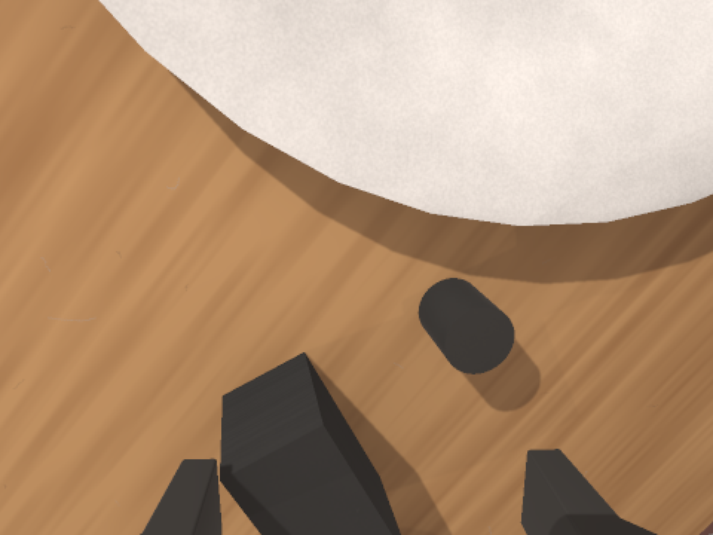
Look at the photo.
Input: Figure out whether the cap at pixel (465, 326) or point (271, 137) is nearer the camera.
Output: point (271, 137)
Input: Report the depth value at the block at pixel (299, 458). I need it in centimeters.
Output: 12.4 centimeters
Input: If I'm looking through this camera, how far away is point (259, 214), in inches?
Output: 5.5 inches
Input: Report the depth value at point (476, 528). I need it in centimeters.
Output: 19.1 centimeters
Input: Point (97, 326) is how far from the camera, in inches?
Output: 5.5 inches
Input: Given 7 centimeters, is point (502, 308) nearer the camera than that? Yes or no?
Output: no
